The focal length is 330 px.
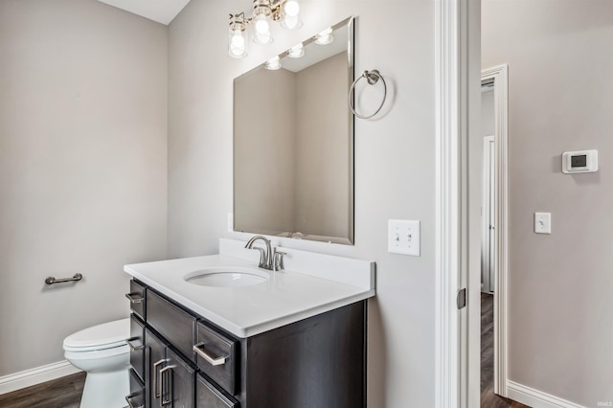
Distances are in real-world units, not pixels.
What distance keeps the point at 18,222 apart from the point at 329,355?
2190mm

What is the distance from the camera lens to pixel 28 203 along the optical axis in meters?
2.09

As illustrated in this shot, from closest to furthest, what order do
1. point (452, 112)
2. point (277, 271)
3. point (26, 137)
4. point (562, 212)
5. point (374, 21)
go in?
point (452, 112)
point (374, 21)
point (277, 271)
point (562, 212)
point (26, 137)

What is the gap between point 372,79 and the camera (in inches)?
46.2

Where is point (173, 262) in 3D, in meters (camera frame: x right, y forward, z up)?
(-0.68, 1.66, -0.30)

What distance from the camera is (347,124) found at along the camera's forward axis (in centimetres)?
128

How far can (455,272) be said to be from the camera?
3.14 ft

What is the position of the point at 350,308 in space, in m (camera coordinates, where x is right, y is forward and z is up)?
(0.15, 1.10, -0.35)

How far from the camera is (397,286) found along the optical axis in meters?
1.10

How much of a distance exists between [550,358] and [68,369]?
3.02 meters

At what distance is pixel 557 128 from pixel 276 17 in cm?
160

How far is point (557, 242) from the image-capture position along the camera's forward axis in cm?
179

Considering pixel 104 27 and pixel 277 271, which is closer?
pixel 277 271

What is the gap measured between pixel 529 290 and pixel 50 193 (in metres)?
3.06

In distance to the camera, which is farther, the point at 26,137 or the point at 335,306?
the point at 26,137

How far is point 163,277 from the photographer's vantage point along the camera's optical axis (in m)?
1.36

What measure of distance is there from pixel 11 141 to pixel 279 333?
2233 millimetres

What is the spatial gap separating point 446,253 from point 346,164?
0.51 meters

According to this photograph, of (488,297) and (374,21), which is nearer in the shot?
(374,21)

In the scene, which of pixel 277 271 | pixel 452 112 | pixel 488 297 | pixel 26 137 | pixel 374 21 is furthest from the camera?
pixel 488 297

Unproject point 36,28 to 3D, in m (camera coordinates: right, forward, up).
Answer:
(-1.76, 2.12, 1.15)

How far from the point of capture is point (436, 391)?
0.99m

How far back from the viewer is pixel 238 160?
1873 millimetres
